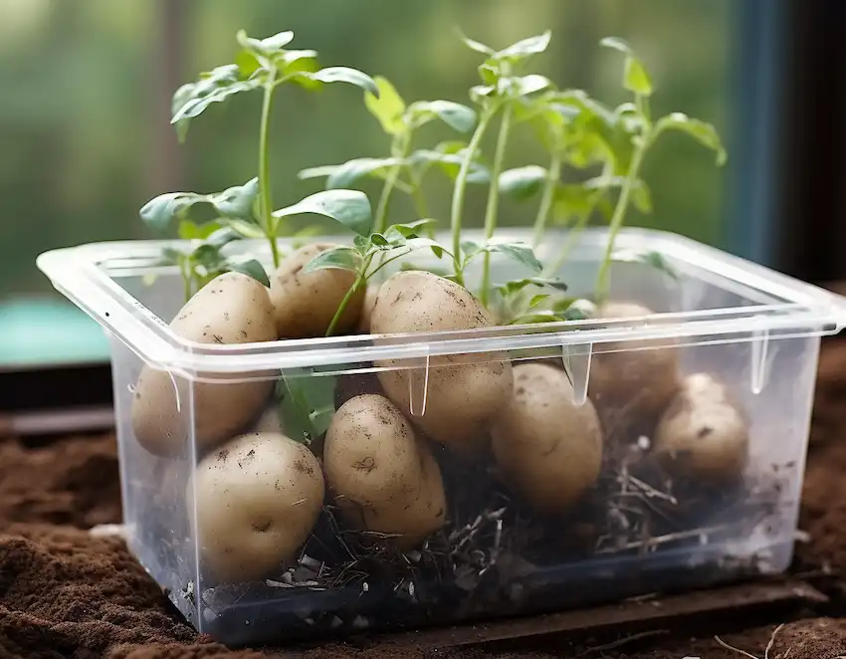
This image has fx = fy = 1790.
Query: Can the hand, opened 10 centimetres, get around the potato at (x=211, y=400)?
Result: Yes
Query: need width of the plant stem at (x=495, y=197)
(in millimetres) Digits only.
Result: 5
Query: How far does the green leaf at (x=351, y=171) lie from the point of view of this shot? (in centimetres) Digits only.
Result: 88.8
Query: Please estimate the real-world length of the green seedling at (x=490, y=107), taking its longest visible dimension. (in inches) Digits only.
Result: 4.8
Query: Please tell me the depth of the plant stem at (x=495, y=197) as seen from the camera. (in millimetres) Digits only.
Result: 930
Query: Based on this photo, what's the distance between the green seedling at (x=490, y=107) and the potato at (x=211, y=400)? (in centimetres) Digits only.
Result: 22.1
